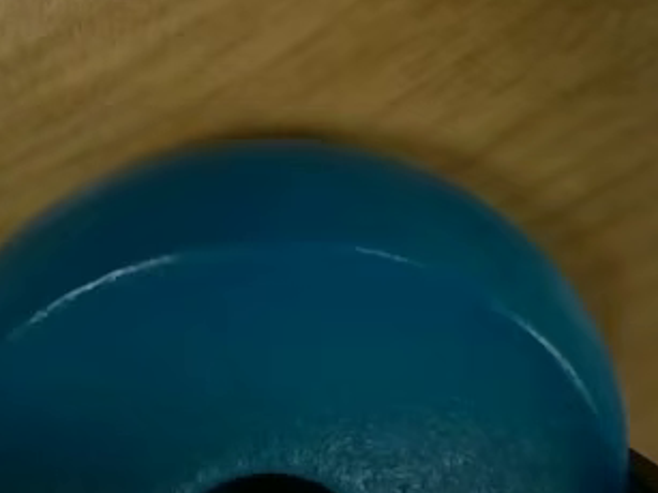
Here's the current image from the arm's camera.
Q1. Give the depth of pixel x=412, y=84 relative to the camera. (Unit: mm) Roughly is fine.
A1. 77 mm

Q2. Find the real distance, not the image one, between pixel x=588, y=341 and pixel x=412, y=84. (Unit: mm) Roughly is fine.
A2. 27 mm

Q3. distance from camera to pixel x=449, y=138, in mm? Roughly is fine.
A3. 80 mm

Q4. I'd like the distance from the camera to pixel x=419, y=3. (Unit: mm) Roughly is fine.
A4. 73 mm

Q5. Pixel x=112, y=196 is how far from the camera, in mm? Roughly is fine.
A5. 68 mm

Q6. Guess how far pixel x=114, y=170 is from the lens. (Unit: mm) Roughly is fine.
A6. 77 mm

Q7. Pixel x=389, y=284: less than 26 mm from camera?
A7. no

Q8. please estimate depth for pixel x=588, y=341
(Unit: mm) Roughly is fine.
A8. 73 mm

